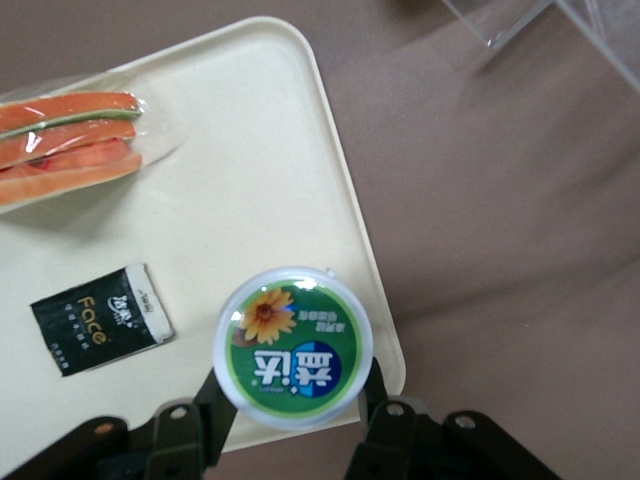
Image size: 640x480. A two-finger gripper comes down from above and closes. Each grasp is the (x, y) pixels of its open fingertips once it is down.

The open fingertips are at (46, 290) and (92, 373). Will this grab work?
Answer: Yes

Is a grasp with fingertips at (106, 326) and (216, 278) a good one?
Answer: No

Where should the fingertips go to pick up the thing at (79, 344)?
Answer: [[89, 265], [132, 365]]

